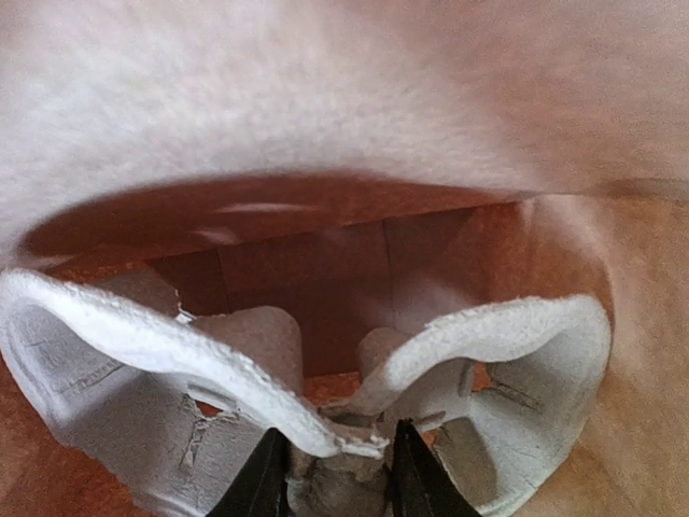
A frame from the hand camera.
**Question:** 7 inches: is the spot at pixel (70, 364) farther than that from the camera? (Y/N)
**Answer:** N

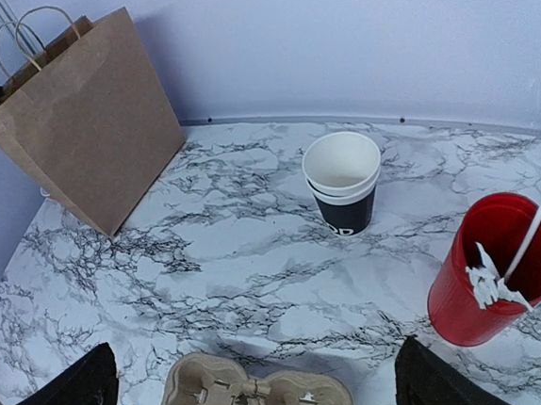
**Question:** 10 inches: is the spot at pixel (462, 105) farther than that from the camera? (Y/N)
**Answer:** Y

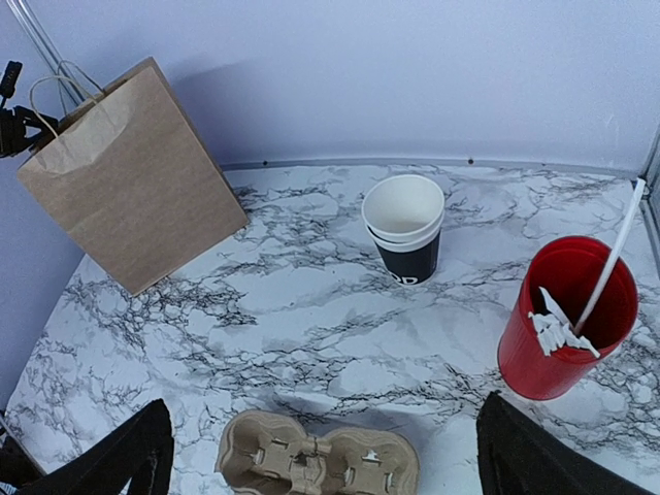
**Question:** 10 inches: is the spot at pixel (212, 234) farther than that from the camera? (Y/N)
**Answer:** Y

